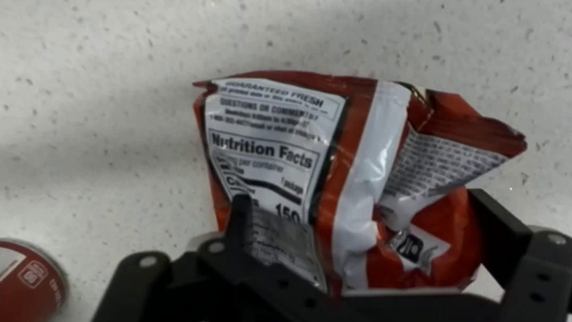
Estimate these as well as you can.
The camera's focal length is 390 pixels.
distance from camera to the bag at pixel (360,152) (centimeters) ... 13
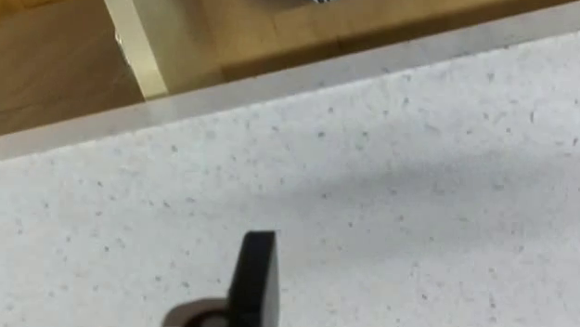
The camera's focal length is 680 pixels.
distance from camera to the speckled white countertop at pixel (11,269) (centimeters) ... 30
